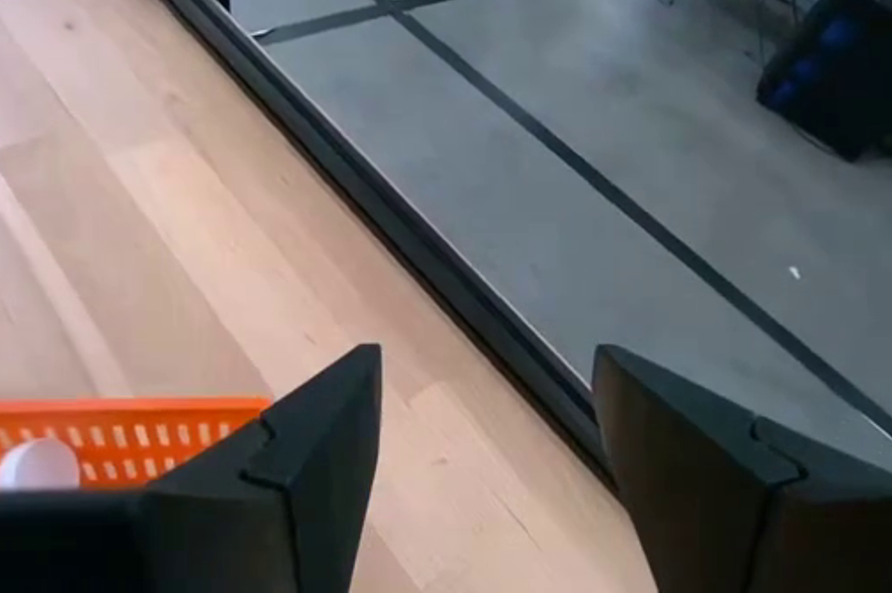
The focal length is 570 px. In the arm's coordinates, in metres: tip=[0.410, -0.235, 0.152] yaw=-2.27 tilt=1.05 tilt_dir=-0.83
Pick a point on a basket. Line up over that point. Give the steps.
Basket: at (73, 433)
Where the gripper would land: (380, 560)
Offset right in the image: about -0.114 m
Offset up in the image: about 0.025 m
Image right, in the arm's axes = (cos(yaw), sin(yaw)) = (cos(-2.27), sin(-2.27)) = (-0.644, -0.765)
Image up, in the arm's axes = (-sin(yaw), cos(yaw)) = (0.765, -0.644)
Move = offset right * image right + offset up * image up = -0.114 * (-0.644, -0.765) + 0.025 * (0.765, -0.644) = (0.093, 0.071) m
New position = tip + move = (0.410, -0.235) + (0.093, 0.071) = (0.503, -0.164) m
Length of the move = sqrt(0.093^2 + 0.071^2) = 0.117 m
Already lined up (within 0.02 m)? 0.117 >= 0.02, so no
